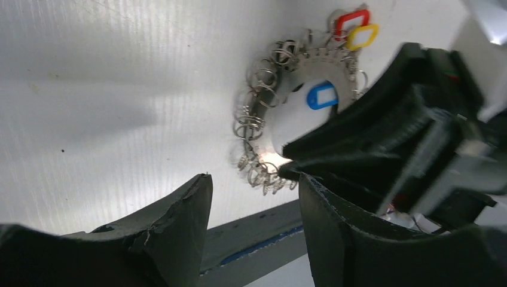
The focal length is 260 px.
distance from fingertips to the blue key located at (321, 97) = 15 centimetres
